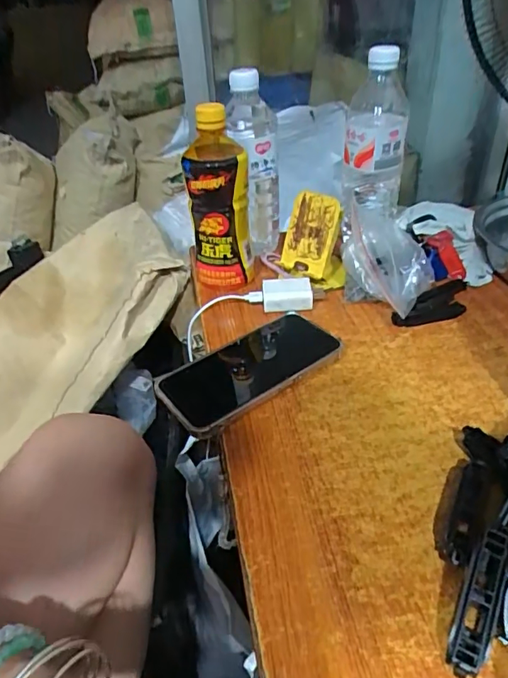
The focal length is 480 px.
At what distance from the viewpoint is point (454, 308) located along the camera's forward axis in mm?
510

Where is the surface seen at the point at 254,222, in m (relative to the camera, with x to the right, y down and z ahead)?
(0.000, -0.146, 0.606)

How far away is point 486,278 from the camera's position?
0.551 metres

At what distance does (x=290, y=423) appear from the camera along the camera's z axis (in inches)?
15.63

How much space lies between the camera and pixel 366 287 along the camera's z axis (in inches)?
19.81

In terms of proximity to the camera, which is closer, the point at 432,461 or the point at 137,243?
the point at 432,461

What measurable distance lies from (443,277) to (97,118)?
1486 millimetres

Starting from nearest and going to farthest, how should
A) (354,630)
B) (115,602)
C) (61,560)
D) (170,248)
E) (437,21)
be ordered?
(354,630), (61,560), (115,602), (170,248), (437,21)

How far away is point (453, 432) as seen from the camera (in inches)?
14.95

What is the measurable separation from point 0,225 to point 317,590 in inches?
51.00

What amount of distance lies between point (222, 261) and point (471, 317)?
0.274m

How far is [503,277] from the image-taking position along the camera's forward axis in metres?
0.541

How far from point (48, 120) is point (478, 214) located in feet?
6.427

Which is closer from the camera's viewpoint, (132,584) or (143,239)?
(132,584)

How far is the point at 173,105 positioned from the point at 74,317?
1082 mm

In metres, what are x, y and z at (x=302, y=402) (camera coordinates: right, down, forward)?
(0.042, 0.055, 0.417)

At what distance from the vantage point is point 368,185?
596 millimetres

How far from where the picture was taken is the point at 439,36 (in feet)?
4.037

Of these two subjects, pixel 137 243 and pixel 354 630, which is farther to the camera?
pixel 137 243

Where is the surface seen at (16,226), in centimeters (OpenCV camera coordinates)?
(-62.8, -29.8, 127.2)

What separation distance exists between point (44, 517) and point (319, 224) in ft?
1.283

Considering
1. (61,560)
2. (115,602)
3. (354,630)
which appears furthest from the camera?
(115,602)

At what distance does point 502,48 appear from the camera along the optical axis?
115.7cm
